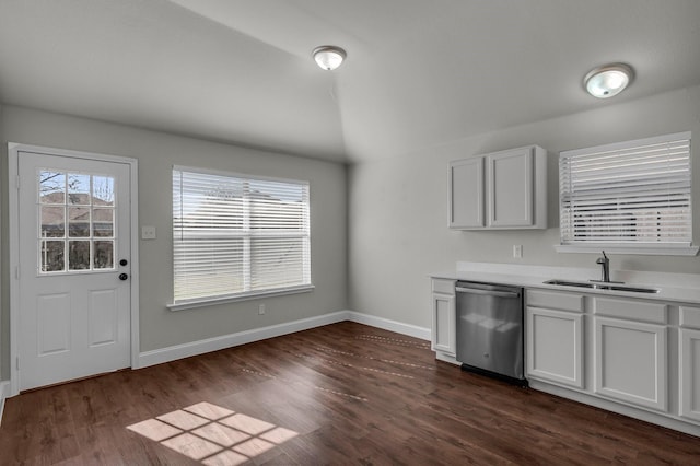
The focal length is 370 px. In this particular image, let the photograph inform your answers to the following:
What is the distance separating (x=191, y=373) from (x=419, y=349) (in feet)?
7.87

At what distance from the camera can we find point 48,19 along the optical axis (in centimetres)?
244

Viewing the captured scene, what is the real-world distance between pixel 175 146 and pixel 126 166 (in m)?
0.55

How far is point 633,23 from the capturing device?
2465mm

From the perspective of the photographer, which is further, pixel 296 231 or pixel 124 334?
pixel 296 231

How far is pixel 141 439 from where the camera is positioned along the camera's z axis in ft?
7.88

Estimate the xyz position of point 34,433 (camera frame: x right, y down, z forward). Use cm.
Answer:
(-213, 135, 247)

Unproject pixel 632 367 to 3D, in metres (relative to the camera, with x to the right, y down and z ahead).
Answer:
(2.00, 0.95, 2.59)

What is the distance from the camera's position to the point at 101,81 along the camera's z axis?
118 inches

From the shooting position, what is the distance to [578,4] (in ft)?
8.05

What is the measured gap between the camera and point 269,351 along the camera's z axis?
4.13 metres

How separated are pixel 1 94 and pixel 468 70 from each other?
3824 mm

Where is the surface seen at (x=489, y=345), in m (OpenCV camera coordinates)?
(1.27, 1.02, 3.32)

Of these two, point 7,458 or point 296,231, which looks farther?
point 296,231

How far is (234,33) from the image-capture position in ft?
9.32

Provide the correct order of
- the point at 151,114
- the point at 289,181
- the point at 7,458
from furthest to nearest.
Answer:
1. the point at 289,181
2. the point at 151,114
3. the point at 7,458

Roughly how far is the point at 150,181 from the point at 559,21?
384cm

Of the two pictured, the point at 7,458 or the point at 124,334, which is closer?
the point at 7,458

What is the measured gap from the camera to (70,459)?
2184mm

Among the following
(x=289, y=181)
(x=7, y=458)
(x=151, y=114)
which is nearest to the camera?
(x=7, y=458)

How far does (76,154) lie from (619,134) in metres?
4.80

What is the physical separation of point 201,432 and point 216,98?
112 inches

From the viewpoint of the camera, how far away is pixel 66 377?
129 inches
